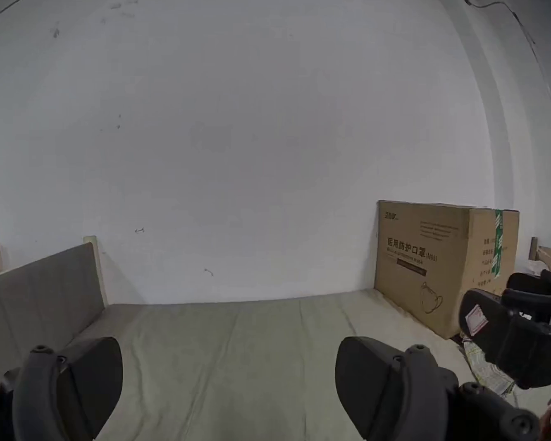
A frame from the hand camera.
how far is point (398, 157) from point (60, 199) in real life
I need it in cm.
approx. 188.5 centimeters

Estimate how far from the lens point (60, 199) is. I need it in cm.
approx. 87.5 centimeters

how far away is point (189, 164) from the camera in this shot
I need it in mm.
approx. 1025 millimeters

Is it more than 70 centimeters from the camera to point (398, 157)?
yes

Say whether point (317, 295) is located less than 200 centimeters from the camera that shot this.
yes

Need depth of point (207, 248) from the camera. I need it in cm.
approx. 108.0 centimeters

